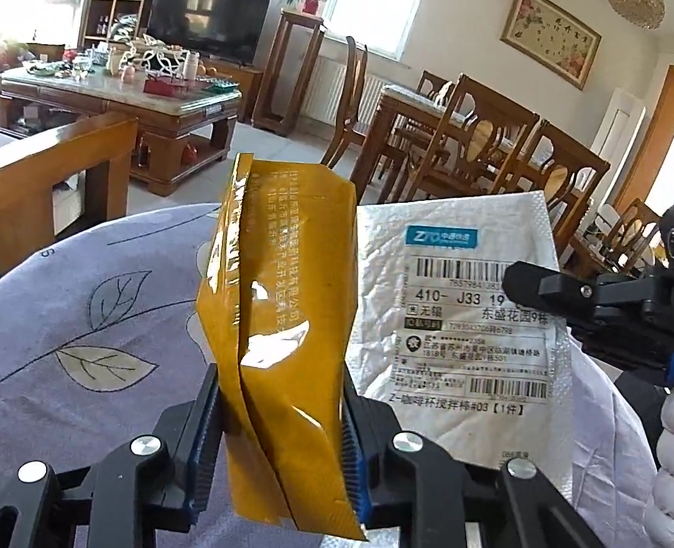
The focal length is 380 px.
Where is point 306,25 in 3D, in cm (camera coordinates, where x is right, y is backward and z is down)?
(-16.7, -260.2, -199.2)

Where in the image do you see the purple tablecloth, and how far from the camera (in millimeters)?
(56, 362), 149 millimeters

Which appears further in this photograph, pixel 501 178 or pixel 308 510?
pixel 501 178

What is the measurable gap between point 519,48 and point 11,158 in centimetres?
369.0

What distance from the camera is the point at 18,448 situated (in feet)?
0.35

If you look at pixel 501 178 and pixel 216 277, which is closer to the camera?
pixel 216 277

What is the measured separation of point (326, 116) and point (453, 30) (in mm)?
1455

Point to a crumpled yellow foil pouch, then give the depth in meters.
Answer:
[286, 325], 0.105 meters

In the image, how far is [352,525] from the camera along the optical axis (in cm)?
8.8

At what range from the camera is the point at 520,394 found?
6.09 inches

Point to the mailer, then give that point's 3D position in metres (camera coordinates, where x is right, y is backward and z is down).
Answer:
(467,325), at (0.061, -0.169, 0.023)

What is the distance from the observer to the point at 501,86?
296.7cm

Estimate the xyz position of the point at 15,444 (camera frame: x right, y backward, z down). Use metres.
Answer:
(-0.134, -0.108, 0.075)

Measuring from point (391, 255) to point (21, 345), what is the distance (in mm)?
196

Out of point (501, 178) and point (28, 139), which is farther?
point (501, 178)

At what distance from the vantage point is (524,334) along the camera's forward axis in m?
0.16

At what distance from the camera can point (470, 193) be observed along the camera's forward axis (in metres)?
1.84

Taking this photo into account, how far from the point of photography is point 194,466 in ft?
0.23

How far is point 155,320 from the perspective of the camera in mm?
201

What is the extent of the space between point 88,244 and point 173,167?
5.211 feet
